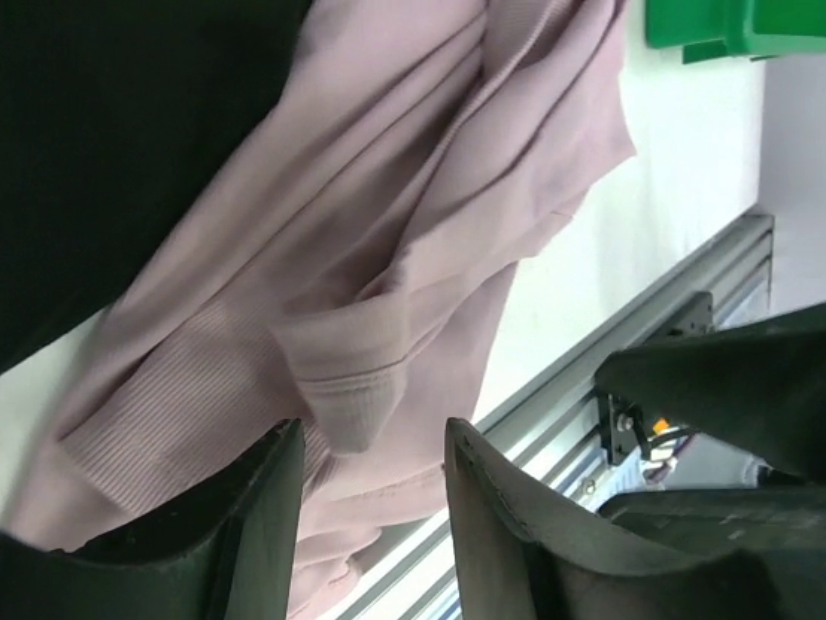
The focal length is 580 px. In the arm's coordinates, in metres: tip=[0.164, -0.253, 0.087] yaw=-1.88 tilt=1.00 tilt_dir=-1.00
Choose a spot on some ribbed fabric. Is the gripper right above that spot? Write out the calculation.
Ribbed fabric: at (328, 286)
Where the gripper would land: (317, 417)
Gap right in the image ≈ 0.031 m
Gap up in the image ≈ 0.035 m
Image right, in the arm's axes = (cos(yaw), sin(yaw)) = (cos(-1.88), sin(-1.88)) = (-0.304, -0.953)
Image up, in the arm's axes = (-sin(yaw), cos(yaw)) = (0.953, -0.304)
Move = gap right × image right + gap up × image up = 0.031 × (-0.304, -0.953) + 0.035 × (0.953, -0.304) = (0.024, -0.040) m
Target = tip + move = (0.164, -0.253) + (0.024, -0.040) = (0.188, -0.293) m
Length of the move = √(0.024² + (-0.040)²) = 0.047 m
Lined up (within 0.02 m)? 0.047 ≥ 0.02, so no
